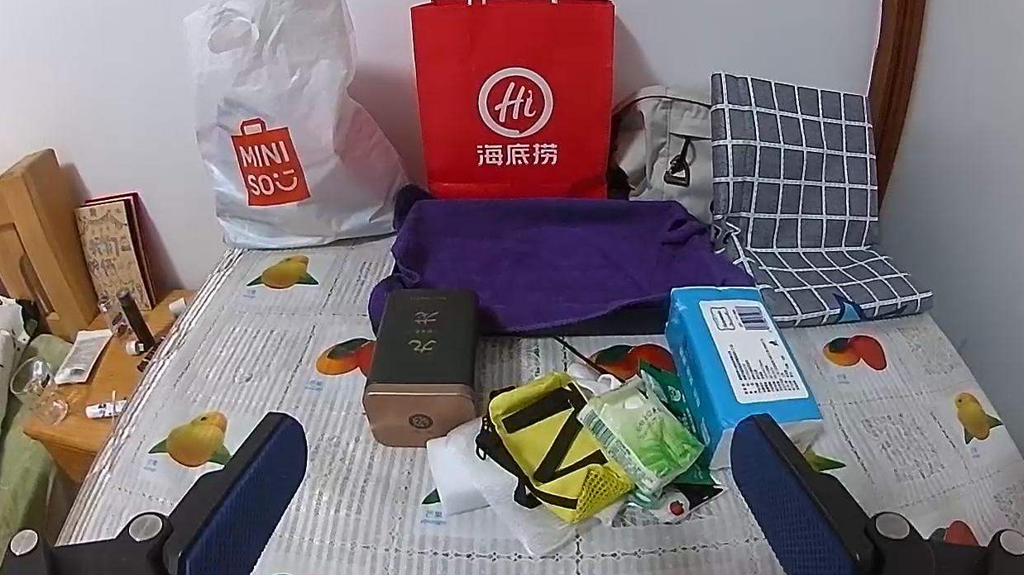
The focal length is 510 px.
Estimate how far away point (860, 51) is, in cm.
63.0
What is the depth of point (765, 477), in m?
0.090
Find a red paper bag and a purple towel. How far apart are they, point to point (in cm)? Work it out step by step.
Red paper bag: pixel (512, 73), depth ≈ 54.1 cm
Purple towel: pixel (544, 263), depth ≈ 56.6 cm
Gap across the image ≈ 21.7 cm
Depth gap = 56.6 - 54.1 = 2.5 cm
Straight-line distance = sqrt(gap across the image^2 + depth gap^2) = sqrt(21.7^2 + 2.5^2) = 21.8 cm
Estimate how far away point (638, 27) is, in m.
0.624
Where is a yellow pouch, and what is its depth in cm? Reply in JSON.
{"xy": [558, 457], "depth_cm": 32.4}
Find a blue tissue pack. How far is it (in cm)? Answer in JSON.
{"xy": [737, 368], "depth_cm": 35.8}
